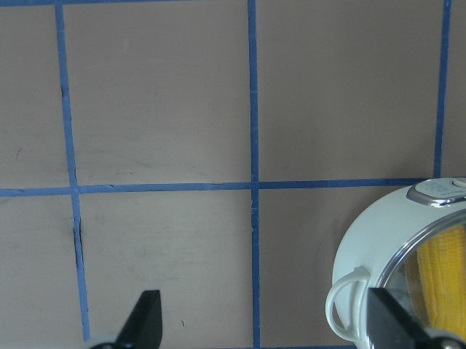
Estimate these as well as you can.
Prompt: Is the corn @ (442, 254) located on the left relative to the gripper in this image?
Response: No.

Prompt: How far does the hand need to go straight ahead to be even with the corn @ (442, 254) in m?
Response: 0.196 m.

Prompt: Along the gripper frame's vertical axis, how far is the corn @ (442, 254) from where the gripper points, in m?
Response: Down: 0.049 m.

